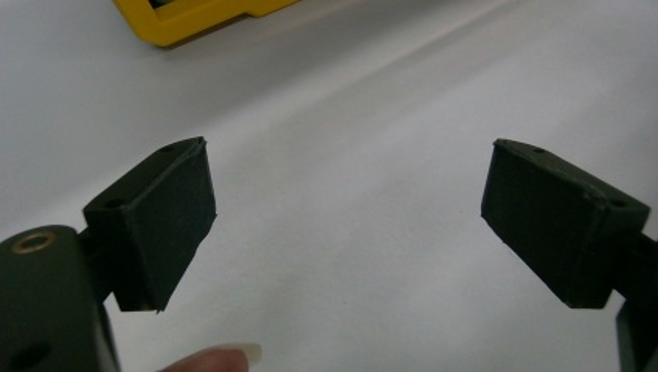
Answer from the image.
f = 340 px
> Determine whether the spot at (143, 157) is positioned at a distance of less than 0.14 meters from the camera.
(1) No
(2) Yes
(1) No
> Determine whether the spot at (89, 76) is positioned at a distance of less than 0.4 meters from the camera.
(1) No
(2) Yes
(2) Yes
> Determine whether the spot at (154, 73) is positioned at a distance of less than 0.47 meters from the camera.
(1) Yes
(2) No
(1) Yes
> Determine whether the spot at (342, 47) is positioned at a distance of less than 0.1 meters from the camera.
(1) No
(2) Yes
(1) No
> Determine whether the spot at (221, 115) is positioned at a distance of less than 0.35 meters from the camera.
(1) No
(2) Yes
(2) Yes
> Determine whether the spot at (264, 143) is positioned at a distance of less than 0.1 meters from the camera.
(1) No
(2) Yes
(1) No
